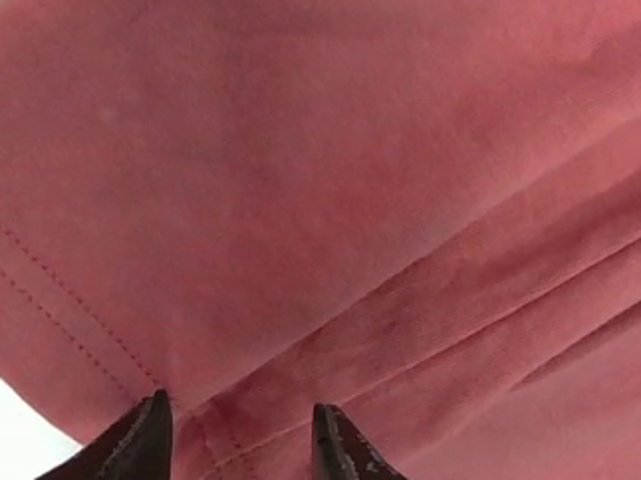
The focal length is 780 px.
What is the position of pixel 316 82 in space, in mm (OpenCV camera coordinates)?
(-1, -28, 144)

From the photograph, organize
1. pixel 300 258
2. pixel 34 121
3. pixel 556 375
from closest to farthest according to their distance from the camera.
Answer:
1. pixel 34 121
2. pixel 300 258
3. pixel 556 375

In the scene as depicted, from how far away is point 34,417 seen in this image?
0.17 meters

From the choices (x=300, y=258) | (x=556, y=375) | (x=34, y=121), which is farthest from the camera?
(x=556, y=375)

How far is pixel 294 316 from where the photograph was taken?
160 mm

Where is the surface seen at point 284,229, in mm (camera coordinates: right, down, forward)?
(-7, -2, 153)

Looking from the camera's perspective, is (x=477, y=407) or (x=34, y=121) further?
(x=477, y=407)

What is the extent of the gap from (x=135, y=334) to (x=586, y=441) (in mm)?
122

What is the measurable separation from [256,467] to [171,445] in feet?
0.08

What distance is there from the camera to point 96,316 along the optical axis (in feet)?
0.49

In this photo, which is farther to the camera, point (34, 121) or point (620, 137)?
point (620, 137)

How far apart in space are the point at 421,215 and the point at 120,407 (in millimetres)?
73

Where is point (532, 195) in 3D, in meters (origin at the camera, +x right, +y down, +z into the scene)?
(0.043, -0.009, 0.165)

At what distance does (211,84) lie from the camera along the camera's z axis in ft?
0.45

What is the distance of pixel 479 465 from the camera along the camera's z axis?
0.648 ft

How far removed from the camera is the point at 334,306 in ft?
0.53

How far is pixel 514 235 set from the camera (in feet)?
0.55

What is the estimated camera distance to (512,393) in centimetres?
18.3

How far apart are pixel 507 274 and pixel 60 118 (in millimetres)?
95

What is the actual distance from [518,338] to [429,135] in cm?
5.1

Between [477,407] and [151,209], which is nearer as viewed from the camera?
[151,209]

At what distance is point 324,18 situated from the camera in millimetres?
139

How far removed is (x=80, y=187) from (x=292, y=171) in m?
0.04
